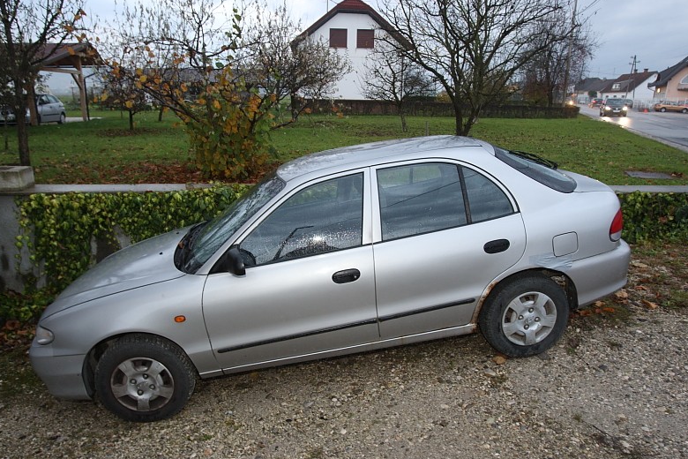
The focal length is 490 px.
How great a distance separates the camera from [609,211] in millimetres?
3716

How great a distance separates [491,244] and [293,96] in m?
10.4

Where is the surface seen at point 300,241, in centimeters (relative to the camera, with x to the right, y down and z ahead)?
(-30, 8, 336)

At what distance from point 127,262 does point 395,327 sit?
207cm

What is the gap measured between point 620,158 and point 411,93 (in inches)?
485

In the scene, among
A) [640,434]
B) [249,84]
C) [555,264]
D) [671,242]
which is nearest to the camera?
[640,434]

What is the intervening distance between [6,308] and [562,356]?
17.2 ft

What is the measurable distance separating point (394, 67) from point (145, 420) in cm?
2274

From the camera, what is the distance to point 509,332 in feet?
12.0

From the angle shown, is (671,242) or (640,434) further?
(671,242)

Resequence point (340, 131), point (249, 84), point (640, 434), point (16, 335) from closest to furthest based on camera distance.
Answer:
point (640, 434), point (16, 335), point (249, 84), point (340, 131)

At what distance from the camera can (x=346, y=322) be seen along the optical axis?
3376 millimetres

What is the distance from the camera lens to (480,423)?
3.13 metres

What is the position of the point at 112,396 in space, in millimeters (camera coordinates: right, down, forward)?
(-1523, 1100, 3258)

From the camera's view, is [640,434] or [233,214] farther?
[233,214]

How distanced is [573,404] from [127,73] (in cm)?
836

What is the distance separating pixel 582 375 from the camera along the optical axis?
356 centimetres

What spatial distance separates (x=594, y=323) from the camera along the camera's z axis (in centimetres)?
430

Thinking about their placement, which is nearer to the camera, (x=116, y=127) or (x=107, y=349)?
(x=107, y=349)

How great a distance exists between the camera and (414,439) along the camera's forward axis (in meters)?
3.03

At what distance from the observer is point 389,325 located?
3.45 meters

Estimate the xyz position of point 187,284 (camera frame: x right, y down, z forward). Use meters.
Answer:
(-1.03, 0.36, 3.25)

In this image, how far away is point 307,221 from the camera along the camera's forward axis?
11.3 ft
